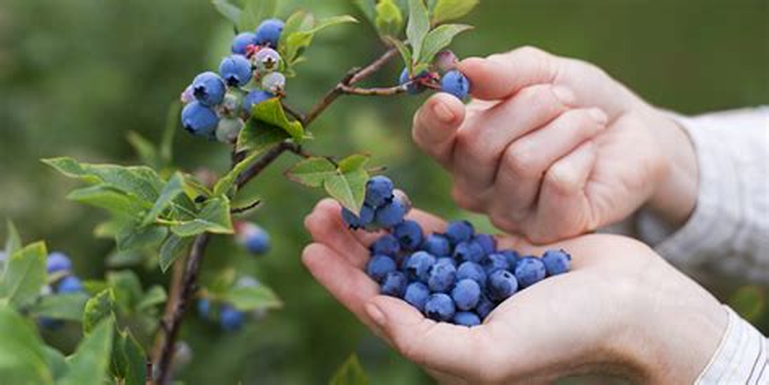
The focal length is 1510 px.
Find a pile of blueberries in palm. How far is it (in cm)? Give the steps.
Position in the image: (448, 265)
Edge pixels: (343, 218), (568, 270)
Size in the image = √((568 - 343)² + (270 - 218)²) = 231 px
True size ≈ 9.9 cm
Depth = focal length · true size / size in the image = 1510 · 9.9 / 231 = 64.7 cm
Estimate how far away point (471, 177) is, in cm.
70.9
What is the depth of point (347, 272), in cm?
66.7
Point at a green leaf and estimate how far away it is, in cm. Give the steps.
Position in the image: (112, 176)
Edge pixels: (42, 161), (161, 187)
Size in the image = √((161 - 42)² + (187 - 161)²) = 122 px
True size ≈ 4.6 cm
Depth = focal length · true size / size in the image = 1510 · 4.6 / 122 = 56.9 cm
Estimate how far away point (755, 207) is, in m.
0.898
